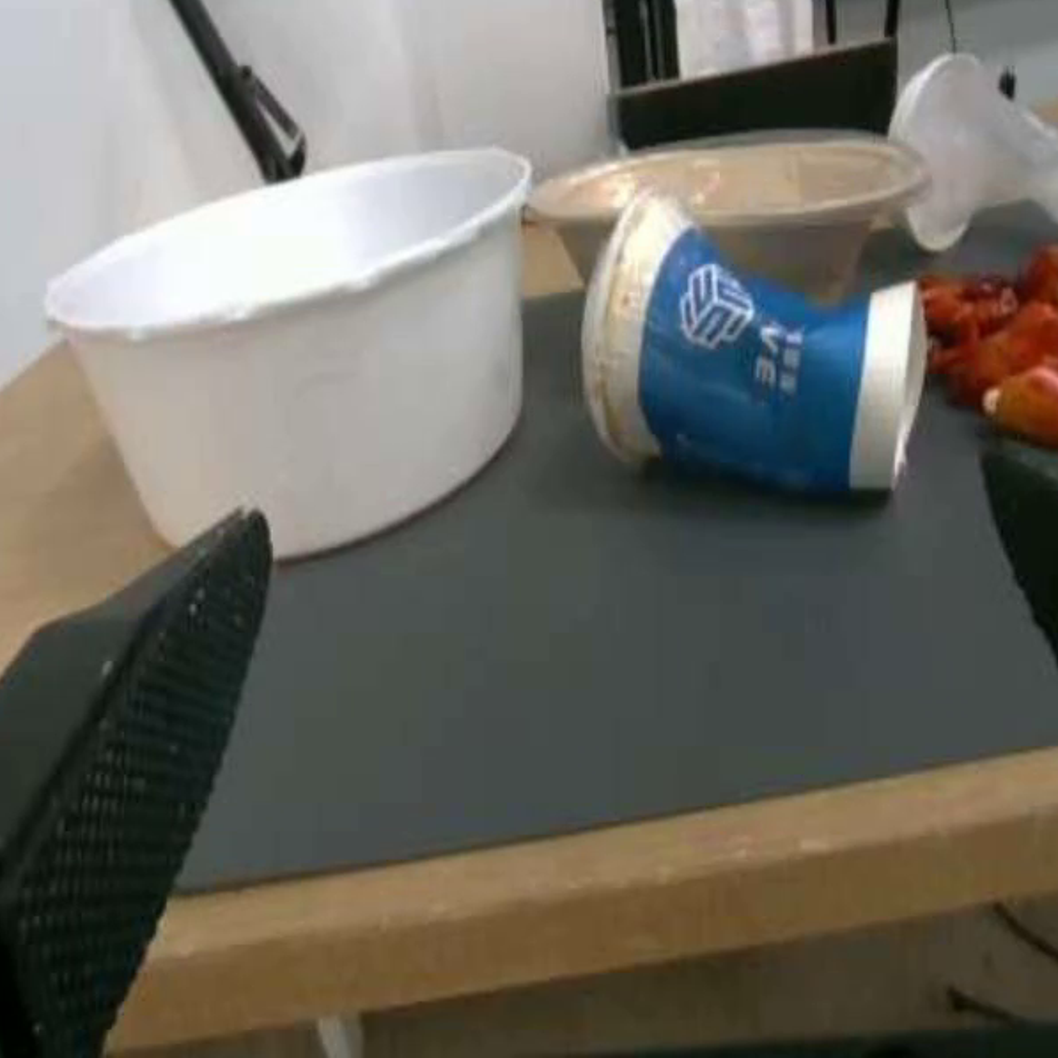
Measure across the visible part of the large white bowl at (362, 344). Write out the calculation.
Physical span ~ 18.0 cm
Edge pixels: (111, 429), (519, 292)
Span in pixels = sqrt((519 - 111)**2 + (429 - 292)**2) = 430 px
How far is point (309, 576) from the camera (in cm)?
36.1
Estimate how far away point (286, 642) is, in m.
0.33
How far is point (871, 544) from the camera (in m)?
0.30
